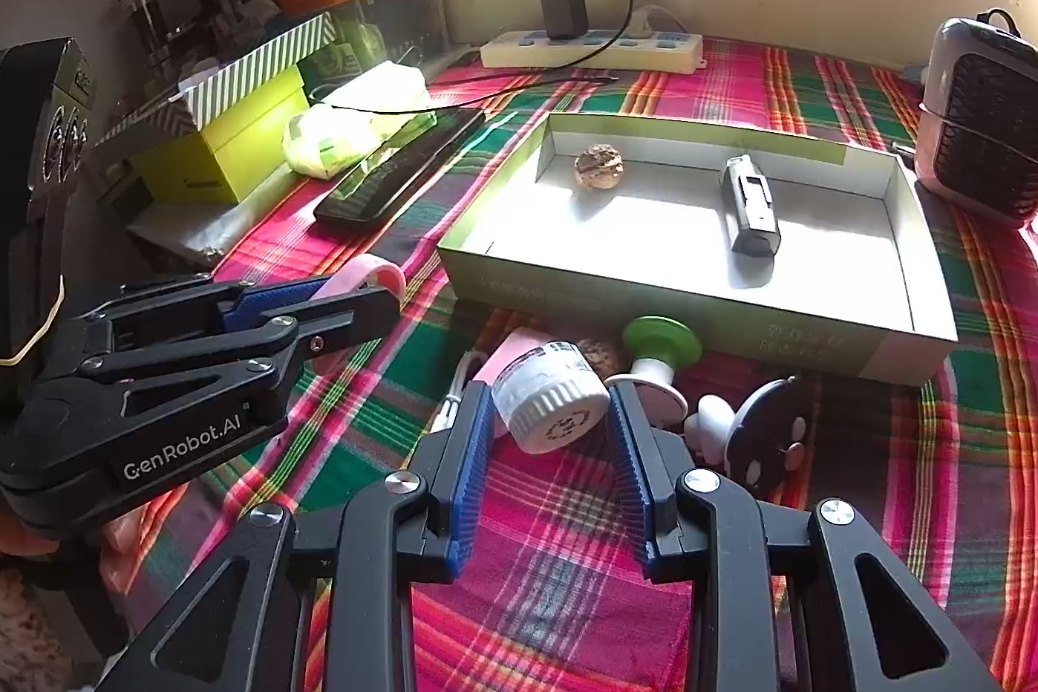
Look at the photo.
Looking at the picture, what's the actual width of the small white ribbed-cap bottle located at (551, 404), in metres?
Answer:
~0.03 m.
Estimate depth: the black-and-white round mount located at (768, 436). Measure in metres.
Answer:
~0.14 m.
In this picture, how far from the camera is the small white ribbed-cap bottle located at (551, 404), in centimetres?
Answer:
~11 cm.
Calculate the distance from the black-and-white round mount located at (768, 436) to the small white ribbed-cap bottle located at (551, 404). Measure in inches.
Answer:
~3 in.
